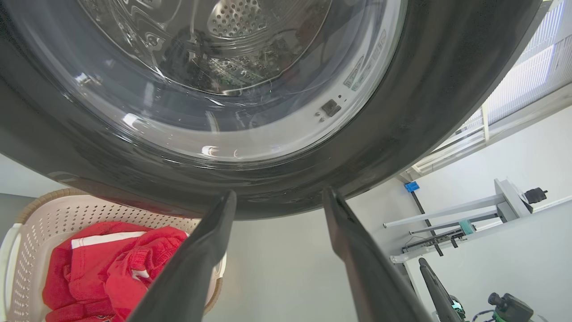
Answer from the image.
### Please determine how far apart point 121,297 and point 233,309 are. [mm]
289 mm.

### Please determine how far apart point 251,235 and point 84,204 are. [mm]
418 mm.

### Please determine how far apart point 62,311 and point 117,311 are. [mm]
86 mm.

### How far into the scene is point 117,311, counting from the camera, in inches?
11.0 in.

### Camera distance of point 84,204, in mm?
322 mm.

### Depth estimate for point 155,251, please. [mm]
338 mm.

